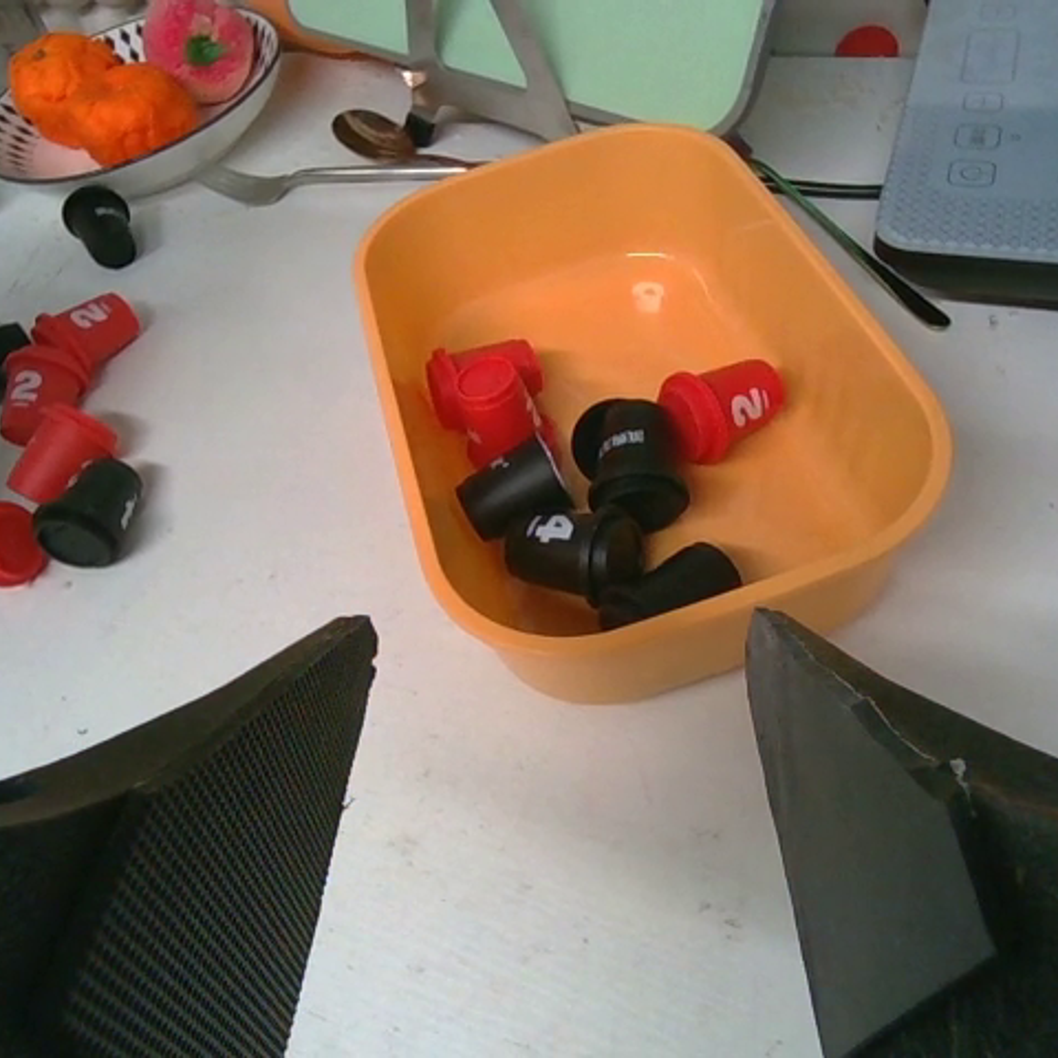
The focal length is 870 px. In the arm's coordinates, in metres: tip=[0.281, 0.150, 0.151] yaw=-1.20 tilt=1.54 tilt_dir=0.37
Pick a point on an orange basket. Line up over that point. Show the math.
Orange basket: pixel (624, 247)
Where the gripper would land: (633, 880)
Offset right in the picture ~ 0.015 m
Offset up in the picture ~ 0.282 m
Picture right, in the arm's axes = (cos(yaw), sin(yaw)) = (cos(-1.20), sin(-1.20)) = (0.362, -0.932)
Picture up, in the arm's axes = (-sin(yaw), cos(yaw)) = (0.932, 0.362)
Move = offset right * picture right + offset up * picture up = 0.015 * (0.362, -0.932) + 0.282 * (0.932, 0.362) = (0.268, 0.088) m
Target = tip + move = (0.281, 0.150) + (0.268, 0.088) = (0.549, 0.238) m
Length of the move = sqrt(0.268**2 + 0.088**2) = 0.282 m
Lined up to begin with (within 0.02 m)? 0.282 >= 0.02, so no
